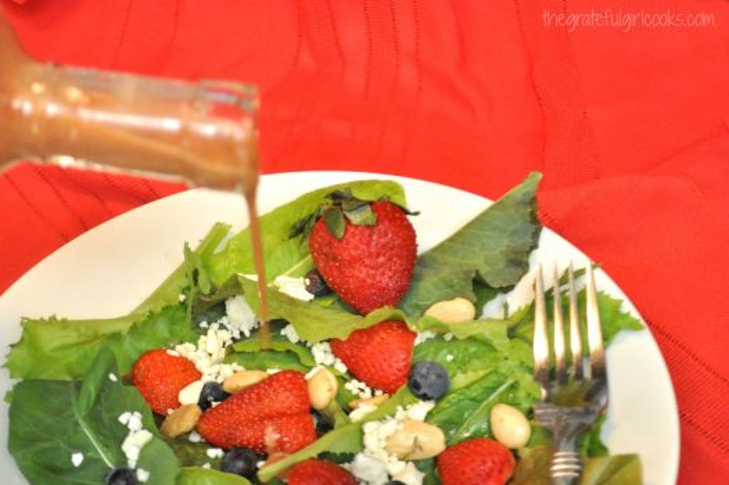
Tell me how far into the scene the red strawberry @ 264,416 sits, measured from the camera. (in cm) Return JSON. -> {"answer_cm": 56.4}
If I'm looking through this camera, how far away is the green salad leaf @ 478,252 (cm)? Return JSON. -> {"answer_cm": 59.6}
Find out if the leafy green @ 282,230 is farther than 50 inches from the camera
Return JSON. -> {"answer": false}
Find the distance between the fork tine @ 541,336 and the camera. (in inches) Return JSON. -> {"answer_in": 22.0}
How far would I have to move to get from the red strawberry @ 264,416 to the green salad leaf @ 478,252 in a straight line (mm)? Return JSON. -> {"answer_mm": 105}
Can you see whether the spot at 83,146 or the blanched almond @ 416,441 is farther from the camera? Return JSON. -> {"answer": "blanched almond @ 416,441"}
